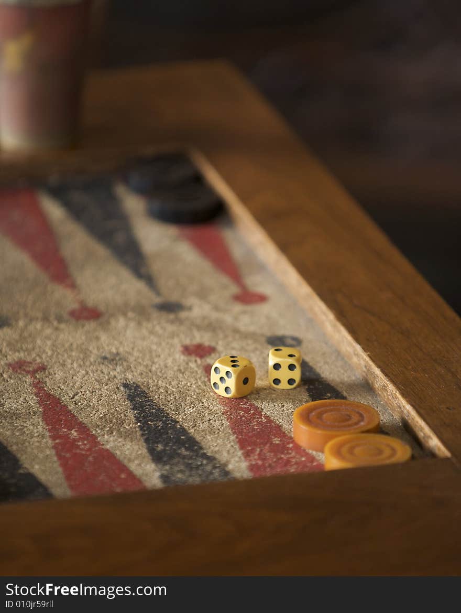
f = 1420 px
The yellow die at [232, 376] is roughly 1.5 cm across.
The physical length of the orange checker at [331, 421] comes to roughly 3.0 cm.
